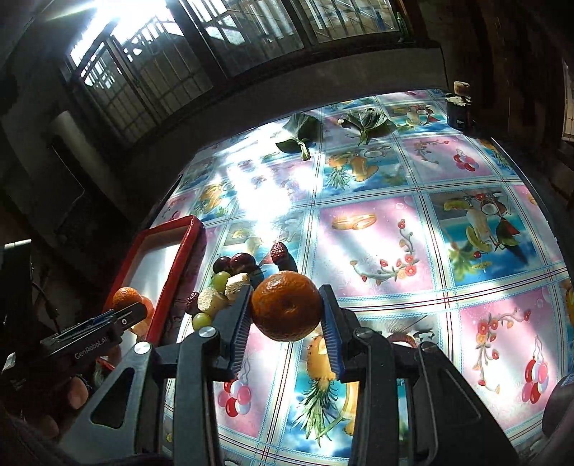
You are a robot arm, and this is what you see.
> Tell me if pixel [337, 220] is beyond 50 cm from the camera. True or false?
False.
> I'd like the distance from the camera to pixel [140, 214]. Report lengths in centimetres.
174.2 cm.
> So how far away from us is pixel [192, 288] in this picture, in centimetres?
28.3 cm.
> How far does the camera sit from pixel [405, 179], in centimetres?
25.4 cm.
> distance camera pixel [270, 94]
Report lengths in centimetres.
111.4 cm.
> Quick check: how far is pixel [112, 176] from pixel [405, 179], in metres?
2.125 m.
